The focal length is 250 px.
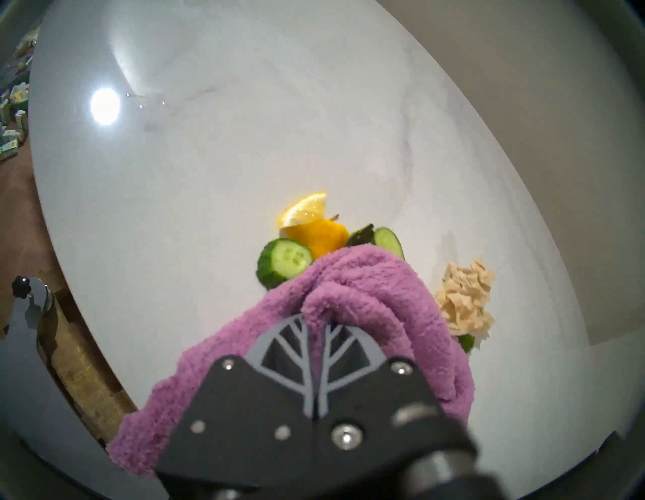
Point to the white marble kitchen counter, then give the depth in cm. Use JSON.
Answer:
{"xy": [209, 157], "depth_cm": 12.3}

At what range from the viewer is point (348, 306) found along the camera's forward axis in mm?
96

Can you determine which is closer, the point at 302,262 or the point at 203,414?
the point at 203,414

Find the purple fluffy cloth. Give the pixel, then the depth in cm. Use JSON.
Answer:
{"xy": [366, 289], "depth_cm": 10.4}

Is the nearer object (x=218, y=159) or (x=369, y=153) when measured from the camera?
(x=218, y=159)

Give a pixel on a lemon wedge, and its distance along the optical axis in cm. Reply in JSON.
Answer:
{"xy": [305, 209], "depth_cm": 12.2}

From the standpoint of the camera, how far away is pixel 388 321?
0.097 m

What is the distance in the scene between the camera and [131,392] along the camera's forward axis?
2.82 inches

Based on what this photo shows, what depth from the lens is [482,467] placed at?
14.1 cm

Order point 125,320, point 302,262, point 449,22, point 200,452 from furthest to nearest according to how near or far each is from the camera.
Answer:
1. point 449,22
2. point 302,262
3. point 125,320
4. point 200,452

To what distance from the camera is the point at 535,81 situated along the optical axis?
0.553 meters

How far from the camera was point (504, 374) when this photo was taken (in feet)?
0.647

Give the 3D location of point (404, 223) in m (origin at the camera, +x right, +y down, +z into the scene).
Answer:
(0.069, -0.019, 0.193)

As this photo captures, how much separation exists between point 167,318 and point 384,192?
0.170 m

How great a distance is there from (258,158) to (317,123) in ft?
0.232

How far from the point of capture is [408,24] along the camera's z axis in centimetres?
69.6

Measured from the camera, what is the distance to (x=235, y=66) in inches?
6.33

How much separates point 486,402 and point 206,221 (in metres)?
0.237

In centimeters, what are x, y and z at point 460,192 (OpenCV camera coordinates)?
(17.3, -6.6, 28.5)

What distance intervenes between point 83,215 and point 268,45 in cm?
20.5
